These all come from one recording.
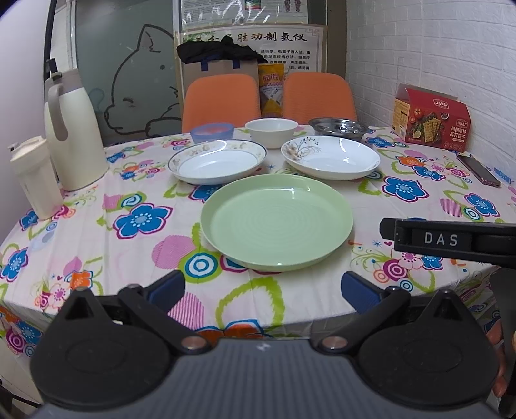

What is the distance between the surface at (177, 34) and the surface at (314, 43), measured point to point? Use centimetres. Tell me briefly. Best guess: 85.7 cm.
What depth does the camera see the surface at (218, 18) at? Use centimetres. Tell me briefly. Somewhere near 107.3 cm.
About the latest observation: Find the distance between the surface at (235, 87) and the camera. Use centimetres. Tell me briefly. Close to 94.3 cm.
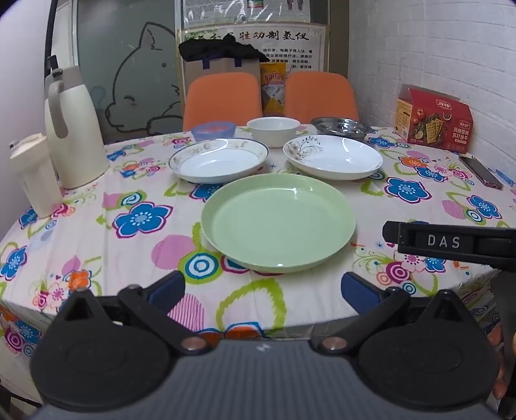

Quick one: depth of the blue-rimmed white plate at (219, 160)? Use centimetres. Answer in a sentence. That's 43.5 cm.
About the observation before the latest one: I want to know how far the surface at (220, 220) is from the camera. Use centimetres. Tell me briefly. Around 29.2 cm.
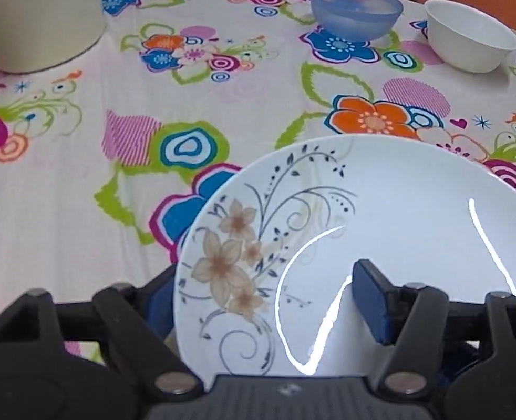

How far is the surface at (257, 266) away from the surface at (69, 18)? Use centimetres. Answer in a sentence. My estimate is 28.1 cm.
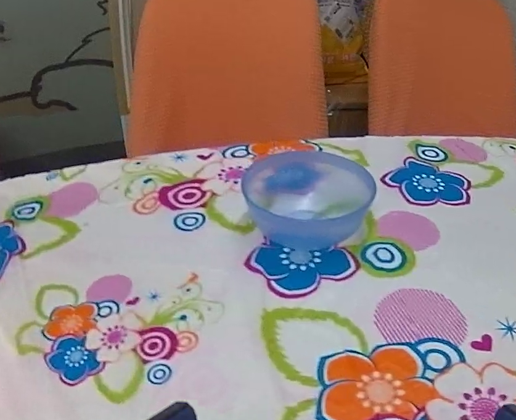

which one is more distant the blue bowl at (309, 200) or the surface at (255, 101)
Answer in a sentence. The surface at (255, 101) is further away.
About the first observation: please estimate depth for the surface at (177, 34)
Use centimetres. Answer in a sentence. The camera is 109.2 cm from the surface at (177, 34).
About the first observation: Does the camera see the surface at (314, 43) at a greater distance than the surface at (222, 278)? Yep.
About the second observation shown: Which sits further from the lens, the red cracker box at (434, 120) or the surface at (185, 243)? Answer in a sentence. The red cracker box at (434, 120) is further away.
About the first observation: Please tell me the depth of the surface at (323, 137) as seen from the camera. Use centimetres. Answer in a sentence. It's roughly 47.0 cm from the lens.
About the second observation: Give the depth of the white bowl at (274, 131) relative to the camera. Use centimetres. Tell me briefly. Roughly 44.5 cm.
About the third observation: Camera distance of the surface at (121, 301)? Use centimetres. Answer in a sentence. I'd estimate 9.4 cm.
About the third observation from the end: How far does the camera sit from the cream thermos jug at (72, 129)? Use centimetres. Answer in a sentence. Its depth is about 32.8 cm.
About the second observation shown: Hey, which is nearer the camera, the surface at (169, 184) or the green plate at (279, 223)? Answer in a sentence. That's the green plate at (279, 223).
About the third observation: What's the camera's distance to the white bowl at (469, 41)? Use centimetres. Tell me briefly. Depth: 30.4 cm.
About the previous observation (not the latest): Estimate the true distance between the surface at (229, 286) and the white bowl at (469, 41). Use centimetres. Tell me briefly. Around 32.1 cm.
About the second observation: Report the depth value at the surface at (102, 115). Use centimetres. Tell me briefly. Roughly 134.5 cm from the viewpoint.
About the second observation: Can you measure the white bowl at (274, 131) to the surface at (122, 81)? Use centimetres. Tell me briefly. Somewhere around 148.4 cm.
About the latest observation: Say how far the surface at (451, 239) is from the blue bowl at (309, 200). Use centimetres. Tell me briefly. Looks like 12.0 cm.
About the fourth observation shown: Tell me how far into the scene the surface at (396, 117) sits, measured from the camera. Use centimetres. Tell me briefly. Somewhere near 89.4 cm.
